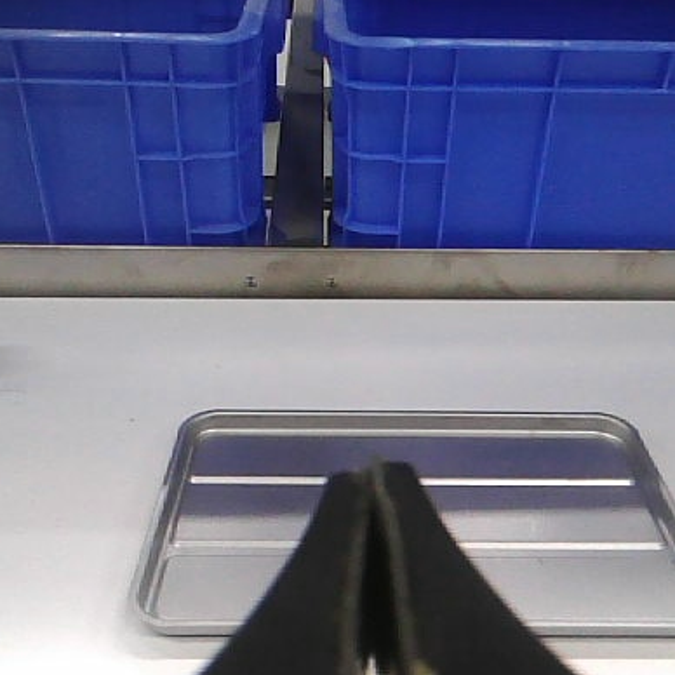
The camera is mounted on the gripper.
[request] For the silver-grey tray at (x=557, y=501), what's the left/right correction for the gripper? A rough figure will do.
[reply] 9 centimeters to the right
[request] Along the line the hand is pointing, how far ahead of the fingertips does the silver-grey tray lie? A rough figure will do.
[reply] Roughly 25 centimeters
